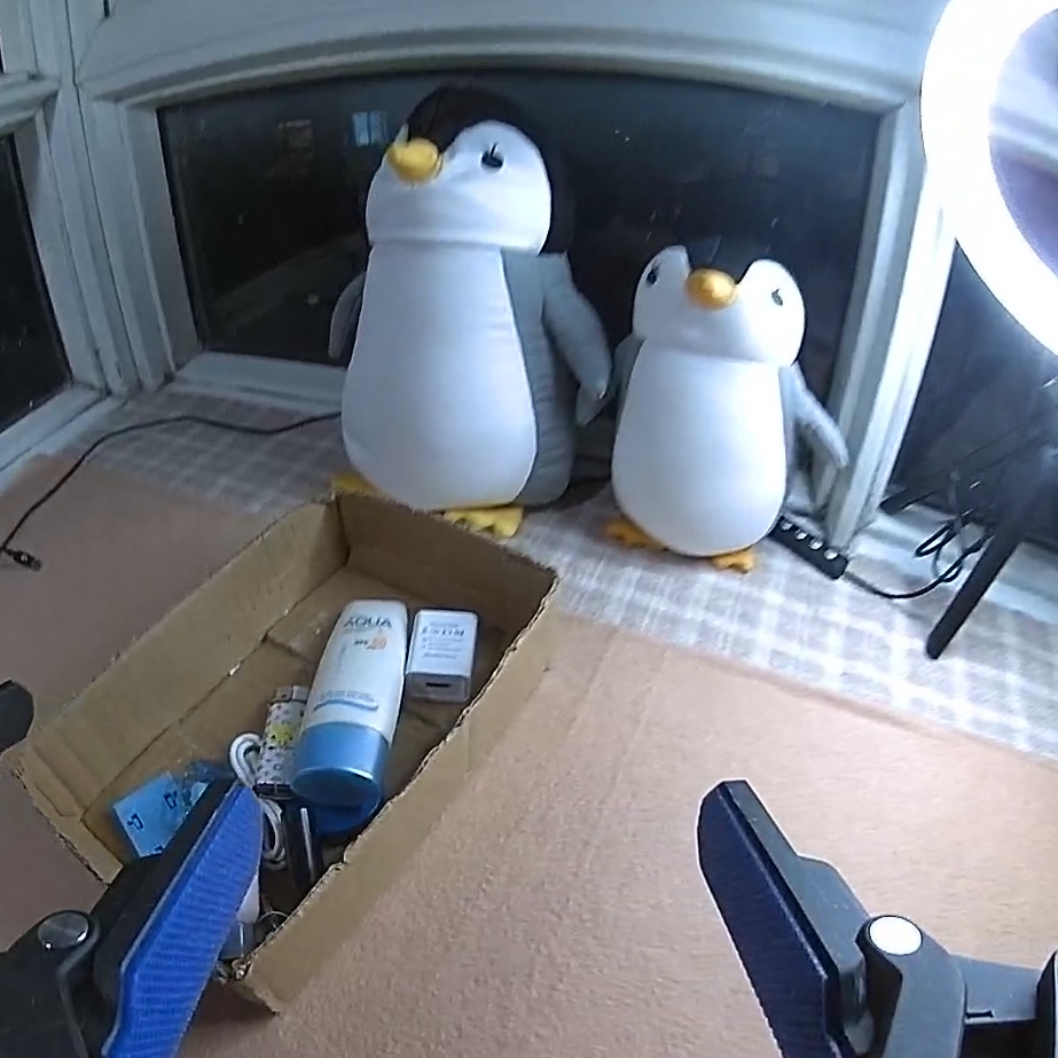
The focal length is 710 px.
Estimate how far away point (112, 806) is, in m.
0.33
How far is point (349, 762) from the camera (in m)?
0.31
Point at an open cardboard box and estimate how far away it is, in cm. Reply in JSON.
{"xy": [473, 712], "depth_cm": 31.5}
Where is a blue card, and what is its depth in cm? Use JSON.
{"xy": [158, 815], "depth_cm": 32.4}
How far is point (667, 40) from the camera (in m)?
0.31
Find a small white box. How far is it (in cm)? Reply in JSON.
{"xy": [441, 651], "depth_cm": 38.0}
